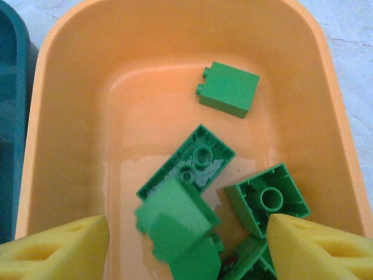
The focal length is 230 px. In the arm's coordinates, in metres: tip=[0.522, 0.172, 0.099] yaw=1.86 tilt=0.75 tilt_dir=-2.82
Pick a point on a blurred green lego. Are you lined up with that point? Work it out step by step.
Blurred green lego: pixel (175, 224)
Where the gripper would land, going straight down: (189, 222)
Gap right in the image ≈ -0.008 m
Gap up in the image ≈ -0.001 m
Image right, in the arm's axes = (cos(yaw), sin(yaw)) = (cos(1.86), sin(1.86)) = (-0.285, 0.958)
Image up, in the arm's axes = (-sin(yaw), cos(yaw)) = (-0.958, -0.285)
Move = gap right × image right + gap up × image up = -0.008 × (-0.285, 0.958) + (-0.001) × (-0.958, -0.285) = (0.003, -0.007) m
Target = tip + move = (0.522, 0.172) + (0.003, -0.007) = (0.525, 0.165) m
Distance to move = √(0.003² + (-0.007)²) = 0.008 m
Lined up (within 0.02 m)? 0.008 < 0.02, so yes
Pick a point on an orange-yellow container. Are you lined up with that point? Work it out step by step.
Orange-yellow container: pixel (70, 117)
Where the gripper would land, going straight down: (189, 222)
Gap right in the image ≈ -0.076 m
Gap up in the image ≈ 0.066 m
Image right, in the arm's axes = (cos(yaw), sin(yaw)) = (cos(1.86), sin(1.86)) = (-0.285, 0.958)
Image up, in the arm's axes = (-sin(yaw), cos(yaw)) = (-0.958, -0.285)
Move = gap right × image right + gap up × image up = -0.076 × (-0.285, 0.958) + 0.066 × (-0.958, -0.285) = (-0.042, -0.092) m
Target = tip + move = (0.522, 0.172) + (-0.042, -0.092) = (0.480, 0.080) m
Distance to move = √((-0.042)² + (-0.092)²) = 0.101 m
Lined up (within 0.02 m)? 0.101 ≥ 0.02, so no
